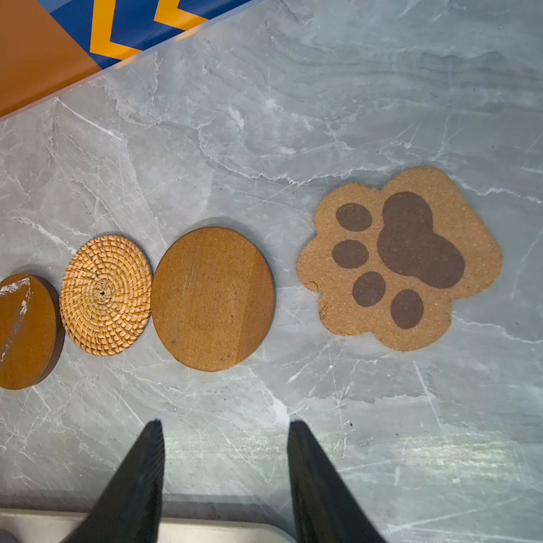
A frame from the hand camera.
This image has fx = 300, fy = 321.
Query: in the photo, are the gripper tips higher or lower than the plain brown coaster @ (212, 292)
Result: Lower.
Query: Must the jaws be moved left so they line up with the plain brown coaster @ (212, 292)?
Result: Yes
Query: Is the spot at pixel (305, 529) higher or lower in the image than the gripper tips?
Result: Lower.
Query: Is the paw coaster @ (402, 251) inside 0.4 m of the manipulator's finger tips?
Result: Yes
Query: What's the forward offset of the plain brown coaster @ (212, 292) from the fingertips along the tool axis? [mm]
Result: 151 mm.
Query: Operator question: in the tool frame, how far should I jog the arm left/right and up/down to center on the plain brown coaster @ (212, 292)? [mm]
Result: 18 mm left and 42 mm down.
